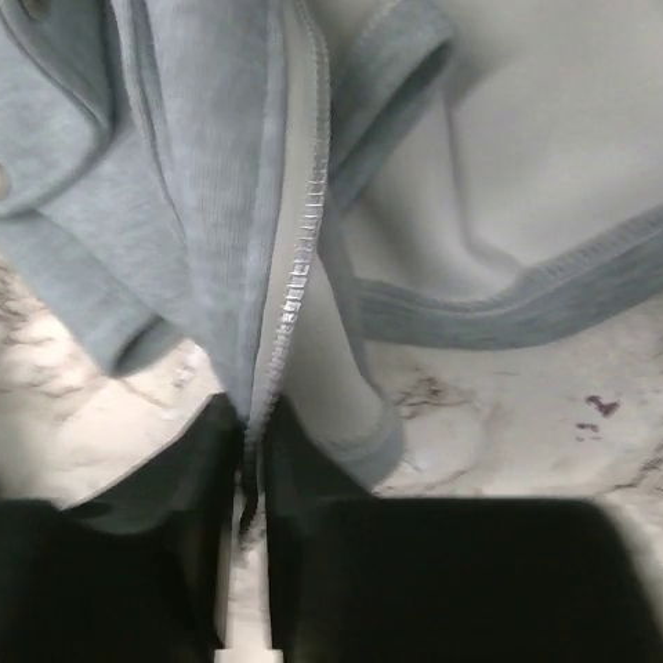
The side-to-side move that centers the gripper on the zipper teeth at (316, 187) is 15 millimetres to the right.
Only counting the approach direction, the zipper teeth at (316, 187) is forward of the fingertip plane by 17 millimetres.
